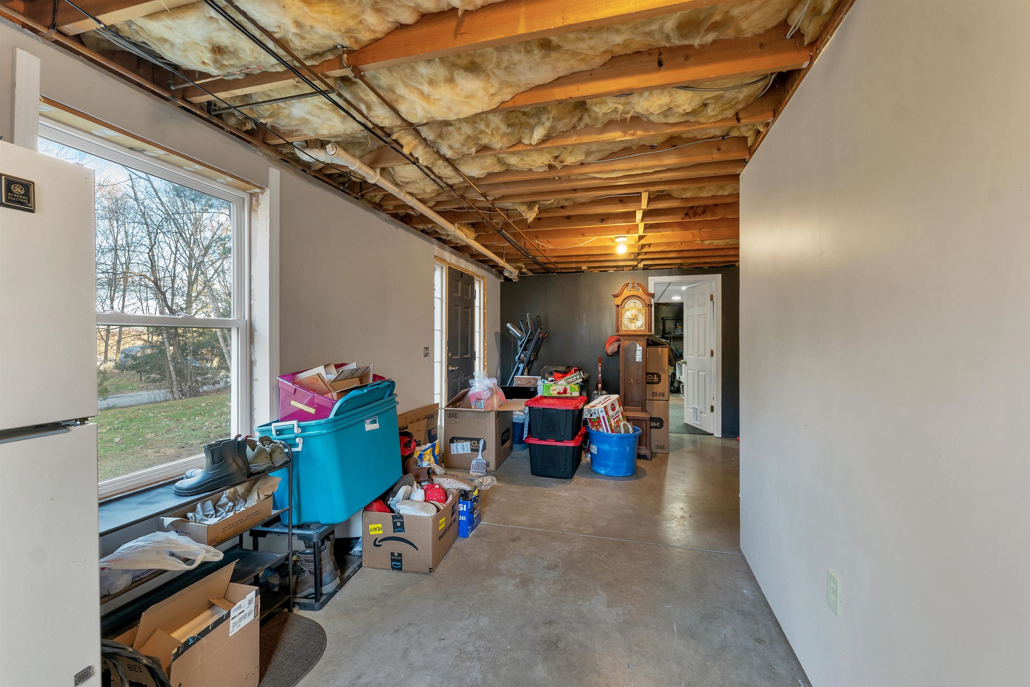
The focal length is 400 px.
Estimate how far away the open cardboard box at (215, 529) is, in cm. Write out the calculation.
Opposite edges: (162, 530), (272, 506)
Real size ≈ 50.2 cm
Apparent size = √((272 − 162)² + (530 − 506)²) = 113 px
Distance from the camera = focal length × real size ÷ apparent size = 400 × 50.2 ÷ 113 = 177.7 cm
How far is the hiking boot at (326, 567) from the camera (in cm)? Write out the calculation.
Opposite edges: (323, 540), (323, 594)
Real size ≈ 26.7 cm
Apparent size = 594 − 540 = 54 px
Distance from the camera = focal length × real size ÷ apparent size = 400 × 26.7 ÷ 54 = 197.8 cm
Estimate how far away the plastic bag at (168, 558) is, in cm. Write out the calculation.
Opposite edges: (99, 590), (221, 551)
Real size ≈ 44.1 cm
Apparent size = √((221 − 99)² + (590 − 551)²) = 128 px
Distance from the camera = focal length × real size ÷ apparent size = 400 × 44.1 ÷ 128 = 137.8 cm
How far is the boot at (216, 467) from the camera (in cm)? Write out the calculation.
Opposite edges: (173, 488), (250, 469)
Real size ≈ 32.8 cm
Apparent size = √((250 − 173)² + (488 − 469)²) = 79 px
Distance from the camera = focal length × real size ÷ apparent size = 400 × 32.8 ÷ 79 = 166.1 cm
